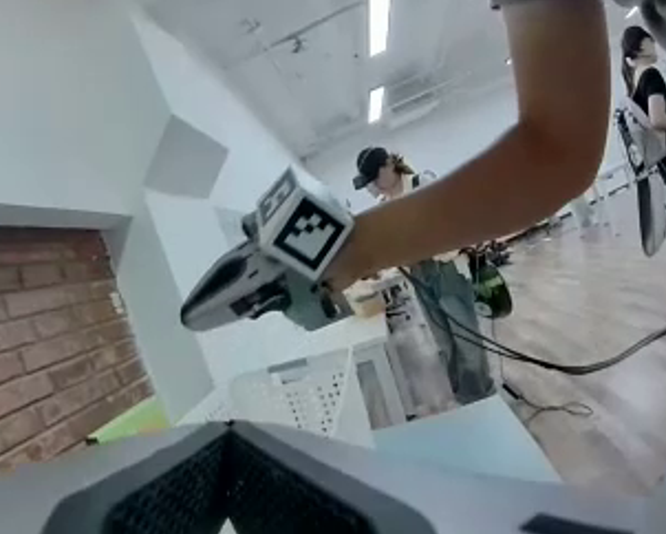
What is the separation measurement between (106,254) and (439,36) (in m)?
4.518

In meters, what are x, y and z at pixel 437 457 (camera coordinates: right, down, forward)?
(0.188, 0.312, 0.531)

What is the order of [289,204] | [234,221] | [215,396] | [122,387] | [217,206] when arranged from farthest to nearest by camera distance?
[234,221] → [217,206] → [122,387] → [215,396] → [289,204]

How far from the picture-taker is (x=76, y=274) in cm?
64.0

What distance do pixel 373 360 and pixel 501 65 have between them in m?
5.512

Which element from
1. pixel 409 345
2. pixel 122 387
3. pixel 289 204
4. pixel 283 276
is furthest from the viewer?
pixel 409 345

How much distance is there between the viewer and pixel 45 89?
534mm

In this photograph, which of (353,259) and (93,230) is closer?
(353,259)

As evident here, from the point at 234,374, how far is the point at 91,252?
0.524 meters

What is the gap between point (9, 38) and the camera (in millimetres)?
439

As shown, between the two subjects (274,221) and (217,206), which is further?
(217,206)

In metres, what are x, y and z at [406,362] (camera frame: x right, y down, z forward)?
(0.651, 0.813, 2.906)

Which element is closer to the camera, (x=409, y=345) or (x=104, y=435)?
(x=104, y=435)

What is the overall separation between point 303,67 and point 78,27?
281.4 cm

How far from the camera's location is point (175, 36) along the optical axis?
1.050m

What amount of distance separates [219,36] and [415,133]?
3570 mm

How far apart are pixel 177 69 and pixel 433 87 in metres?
4.787

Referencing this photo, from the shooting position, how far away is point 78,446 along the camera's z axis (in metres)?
0.493

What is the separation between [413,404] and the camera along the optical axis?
7.126 ft

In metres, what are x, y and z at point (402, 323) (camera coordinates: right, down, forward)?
(0.831, 0.659, 4.058)

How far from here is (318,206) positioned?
284 mm

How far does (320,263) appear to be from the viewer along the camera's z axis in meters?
0.302

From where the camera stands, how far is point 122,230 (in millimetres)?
756
